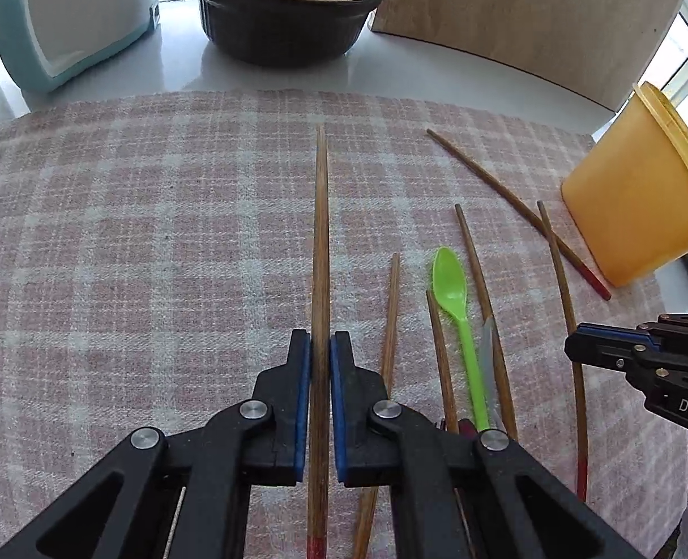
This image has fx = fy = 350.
What's the front-to-back distance from the point at (322, 477) to the point at (290, 185), relative to the camera? Report lengths in meters.

about 0.098 m

What's the front-to-back distance from the point at (120, 468) to the point at (86, 414), relative to the camera? Report lengths in meters.

about 0.078 m

At what distance from the camera does the point at (389, 328) appear? Report lengths in meters.

about 0.188 m

The point at (512, 409) is how far from the camera? Report lengths in meters.

about 0.191 m

Give the depth of the point at (148, 255) relative to the camera. Report lengths in meters.

about 0.170 m

